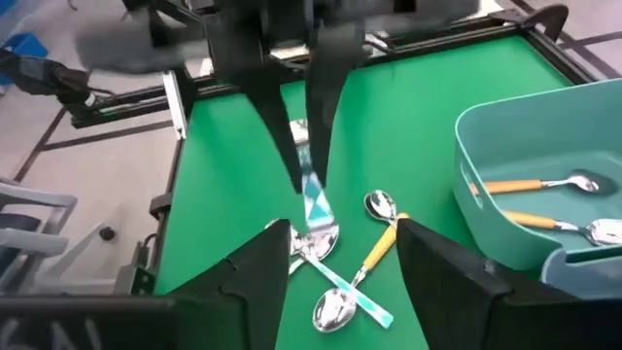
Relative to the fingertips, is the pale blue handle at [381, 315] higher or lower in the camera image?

Lower.

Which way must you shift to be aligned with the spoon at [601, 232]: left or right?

Right.

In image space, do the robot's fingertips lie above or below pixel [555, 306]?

Above.

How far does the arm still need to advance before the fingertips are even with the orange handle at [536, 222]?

About 25.2 cm.

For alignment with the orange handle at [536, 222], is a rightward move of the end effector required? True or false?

True.

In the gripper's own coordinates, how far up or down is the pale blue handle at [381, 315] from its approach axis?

Down by 21.6 cm.

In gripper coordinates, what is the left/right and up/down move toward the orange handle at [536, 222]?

Right by 26.9 cm; down by 13.3 cm.

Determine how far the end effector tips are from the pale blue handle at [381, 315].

About 29.1 cm.

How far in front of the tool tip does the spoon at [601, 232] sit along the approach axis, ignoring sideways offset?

About 22.3 cm.

